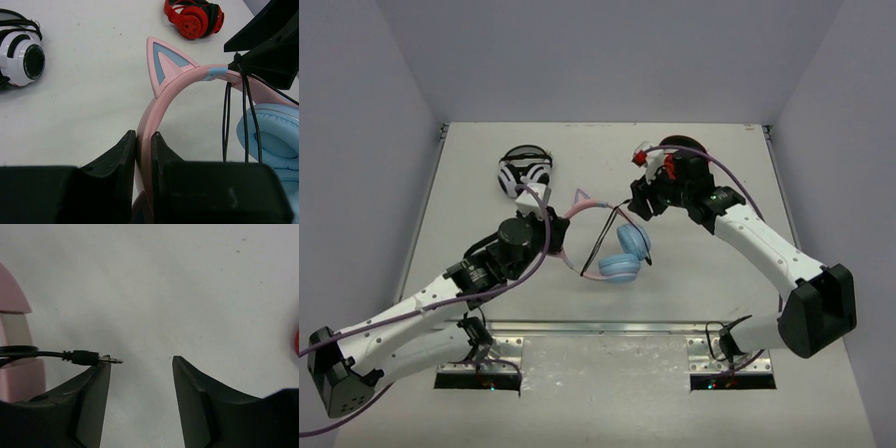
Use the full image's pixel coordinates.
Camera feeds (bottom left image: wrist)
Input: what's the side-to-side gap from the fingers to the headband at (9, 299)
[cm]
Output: left: 7.2 centimeters
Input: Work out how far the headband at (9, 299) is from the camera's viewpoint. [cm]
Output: 10.9 centimeters
